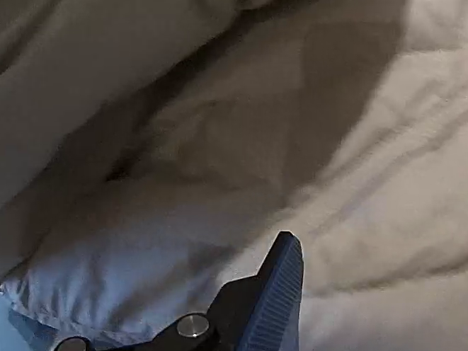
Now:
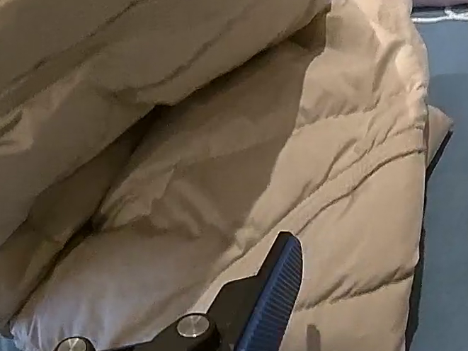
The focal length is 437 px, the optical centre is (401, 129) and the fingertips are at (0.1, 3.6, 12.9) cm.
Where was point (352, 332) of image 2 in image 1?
[428, 318]
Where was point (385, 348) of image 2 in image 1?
[465, 338]
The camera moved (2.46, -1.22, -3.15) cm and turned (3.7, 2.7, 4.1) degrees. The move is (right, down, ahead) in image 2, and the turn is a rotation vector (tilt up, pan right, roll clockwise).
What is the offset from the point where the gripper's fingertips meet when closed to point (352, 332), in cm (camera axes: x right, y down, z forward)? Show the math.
Match in image 1: (428, 318)
Lens distortion: too large to triangulate
Depth ≈ 13.5 cm
Right of the camera ≈ -1.7 cm
Down from the camera ≈ 6.8 cm
Offset = (right, down, depth) − fingertips = (-1.7, 6.8, 13.5) − (0.1, 3.6, 12.9) = (-1.8, 3.2, 0.6) cm
Is that point where the fingertips would close? no
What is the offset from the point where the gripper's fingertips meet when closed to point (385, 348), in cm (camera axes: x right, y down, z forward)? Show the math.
Match in image 1: (465, 338)
Lens distortion: too large to triangulate
Depth ≈ 13.4 cm
Right of the camera ≈ -0.5 cm
Down from the camera ≈ 7.4 cm
Offset = (right, down, depth) − fingertips = (-0.5, 7.4, 13.4) − (0.1, 3.6, 12.9) = (-0.6, 3.8, 0.5) cm
Is that point where the fingertips would close? no
